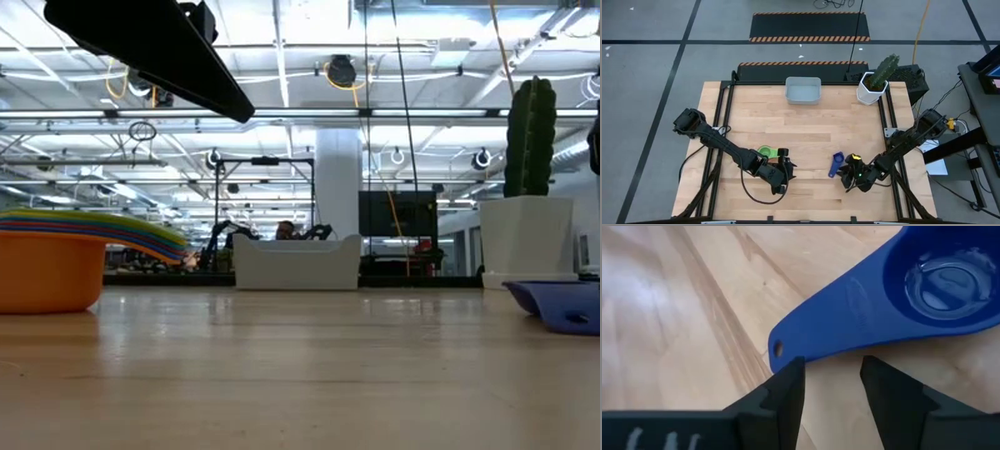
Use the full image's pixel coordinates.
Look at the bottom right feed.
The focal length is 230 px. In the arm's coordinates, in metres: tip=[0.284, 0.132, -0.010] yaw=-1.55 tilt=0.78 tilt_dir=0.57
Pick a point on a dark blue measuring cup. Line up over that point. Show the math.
Dark blue measuring cup: at (950, 276)
Spot straight below the gripper: (836, 365)
Error right in the image: about 0.054 m
Error up in the image: about 0.031 m
Image right, in the arm's axes = (cos(yaw), sin(yaw)) = (cos(-1.55), sin(-1.55)) = (0.021, -1.000)
Image up, in the arm's axes = (-sin(yaw), cos(yaw)) = (1.000, 0.021)
Move = error right * image right + error up * image up = 0.054 * (0.021, -1.000) + 0.031 * (1.000, 0.021) = (0.032, -0.053) m
New position = tip + move = (0.284, 0.132) + (0.032, -0.053) = (0.316, 0.079) m
Length of the move = sqrt(0.032^2 + (-0.053)^2) = 0.062 m
Lined up to begin with (within 0.02 m)? 0.062 >= 0.02, so no
